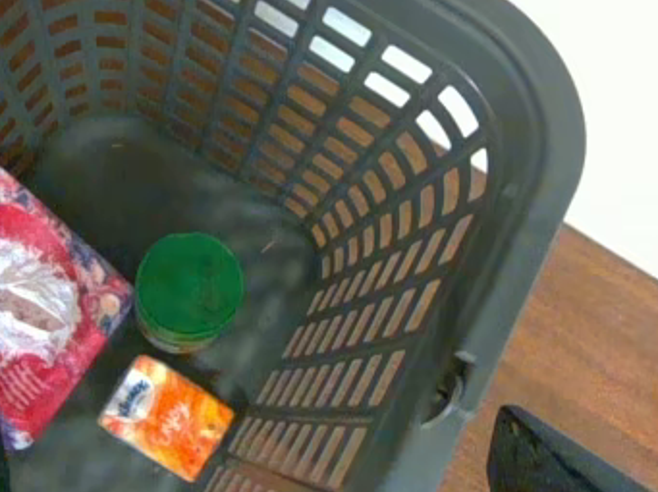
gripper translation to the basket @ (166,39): Left: 2.1 inches; up: 0.2 inches; forward: 12.6 inches
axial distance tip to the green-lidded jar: 10.1 inches
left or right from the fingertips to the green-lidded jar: Left
